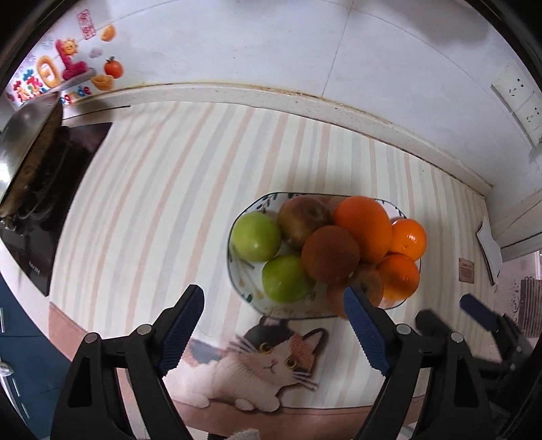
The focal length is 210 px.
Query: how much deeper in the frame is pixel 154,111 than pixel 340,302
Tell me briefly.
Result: Just about 0.139 m.
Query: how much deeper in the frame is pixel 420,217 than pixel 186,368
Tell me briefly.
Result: Just about 0.096 m.
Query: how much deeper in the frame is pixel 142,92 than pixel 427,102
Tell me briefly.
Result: Just about 0.077 m.
